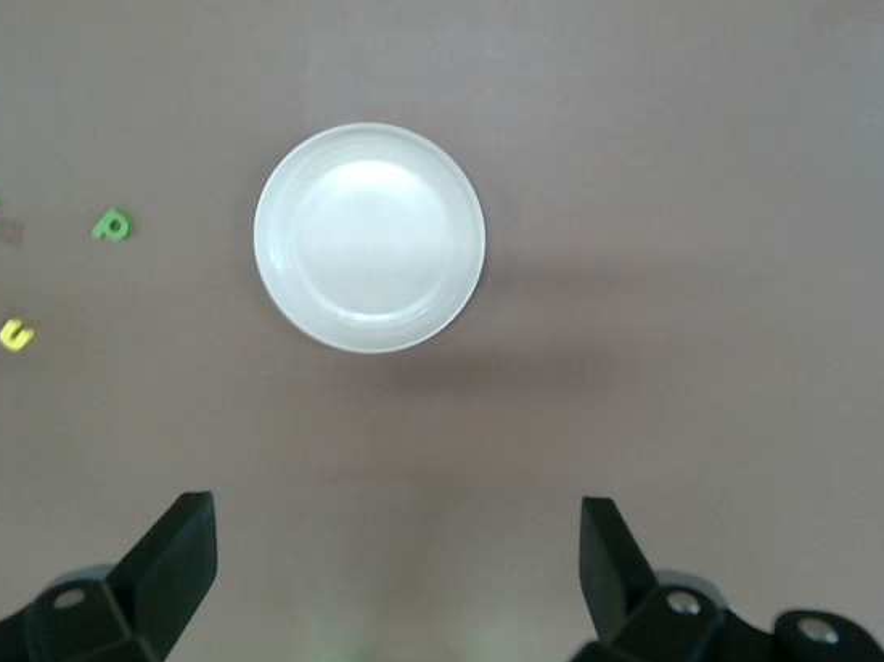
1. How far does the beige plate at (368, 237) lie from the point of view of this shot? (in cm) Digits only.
55.5
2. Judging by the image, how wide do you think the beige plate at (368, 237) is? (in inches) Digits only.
7.8
